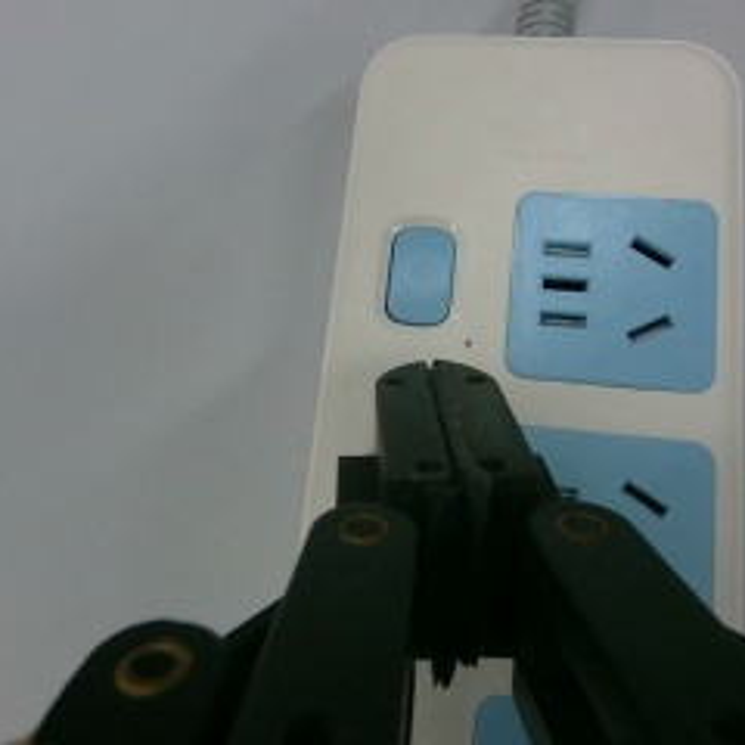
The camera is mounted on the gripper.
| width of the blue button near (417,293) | 0.012 meters |
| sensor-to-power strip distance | 0.119 meters |
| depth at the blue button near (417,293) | 0.121 meters |
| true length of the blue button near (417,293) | 0.018 meters |
